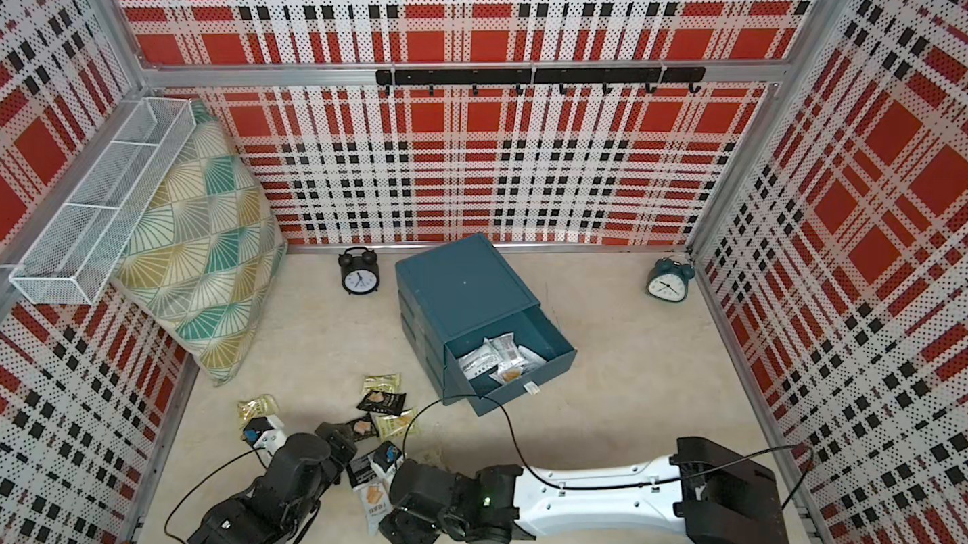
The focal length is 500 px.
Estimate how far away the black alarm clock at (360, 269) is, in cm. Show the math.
Physical span ≈ 11.8 cm
Opposite edges: (360, 244), (360, 294)
Span in the image = 294 − 244 = 50 px
Distance = focal length × physical span / span in the image = 500 × 11.8 / 50 = 118.0 cm
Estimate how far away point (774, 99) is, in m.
0.943
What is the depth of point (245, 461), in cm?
68.5
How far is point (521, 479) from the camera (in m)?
0.560
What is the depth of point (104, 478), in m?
0.834
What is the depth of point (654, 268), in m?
1.118
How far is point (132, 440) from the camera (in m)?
0.907
